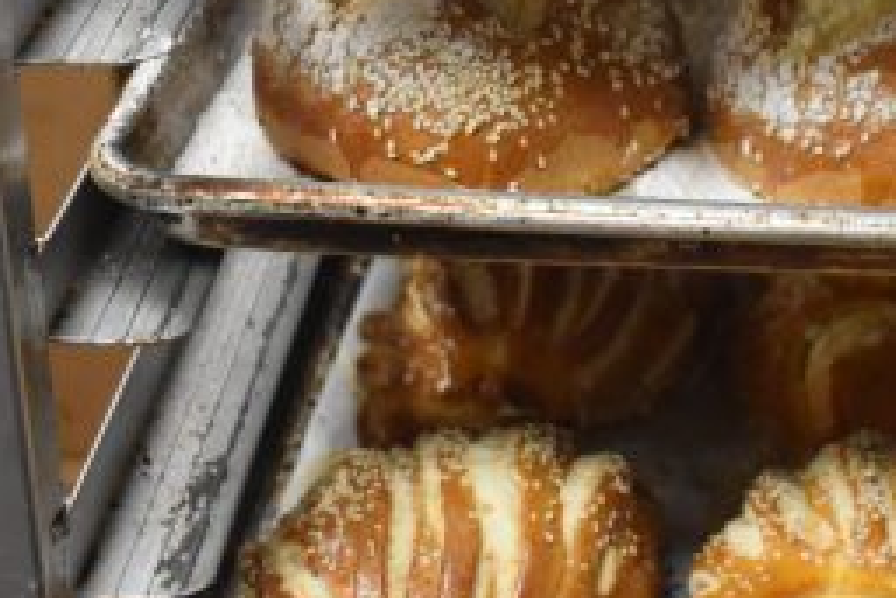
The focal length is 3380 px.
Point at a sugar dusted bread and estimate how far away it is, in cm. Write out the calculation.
Location: (470, 50)
Endpoints: (260, 36), (680, 68)
Size in the image = sqrt((680 - 260)**2 + (68 - 36)**2) = 421 px
Physical size ~ 11.8 cm
Depth = focal length * physical size / size in the image = 3380 * 11.8 / 421 = 94.7 cm
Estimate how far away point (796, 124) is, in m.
0.931
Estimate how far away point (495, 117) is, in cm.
93.0
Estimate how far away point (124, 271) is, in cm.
92.0
